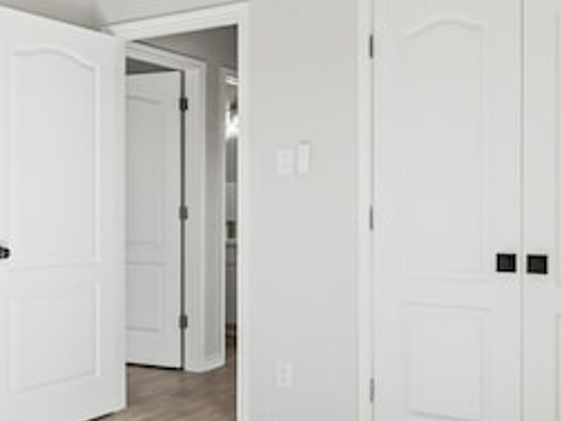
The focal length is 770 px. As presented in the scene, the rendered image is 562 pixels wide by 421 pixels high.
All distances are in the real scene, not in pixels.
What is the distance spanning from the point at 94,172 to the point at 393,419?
198 centimetres

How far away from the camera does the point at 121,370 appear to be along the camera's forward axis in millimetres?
4349

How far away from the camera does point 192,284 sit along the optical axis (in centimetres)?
542

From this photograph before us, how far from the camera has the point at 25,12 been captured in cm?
386

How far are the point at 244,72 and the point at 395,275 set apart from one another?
4.10 feet

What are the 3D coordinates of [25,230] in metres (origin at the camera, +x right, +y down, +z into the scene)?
(-1.27, 0.10, 3.72)

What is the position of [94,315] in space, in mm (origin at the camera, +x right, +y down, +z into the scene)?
(-1016, 566, 4114)

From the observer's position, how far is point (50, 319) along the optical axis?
385 cm

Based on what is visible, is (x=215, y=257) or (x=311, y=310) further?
(x=215, y=257)

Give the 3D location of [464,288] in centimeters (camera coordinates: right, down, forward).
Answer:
(77, 33, 333)

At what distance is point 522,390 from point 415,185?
0.95 meters

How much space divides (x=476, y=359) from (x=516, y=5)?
58.2 inches

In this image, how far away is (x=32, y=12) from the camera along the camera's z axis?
397 centimetres

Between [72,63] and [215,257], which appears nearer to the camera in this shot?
[72,63]

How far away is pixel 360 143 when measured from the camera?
352 cm

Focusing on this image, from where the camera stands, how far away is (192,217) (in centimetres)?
541

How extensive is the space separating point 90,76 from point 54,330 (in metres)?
1.35

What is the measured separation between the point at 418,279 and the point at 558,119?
35.0 inches

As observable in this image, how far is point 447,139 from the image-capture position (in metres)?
3.34

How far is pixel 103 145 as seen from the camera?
4.13 meters
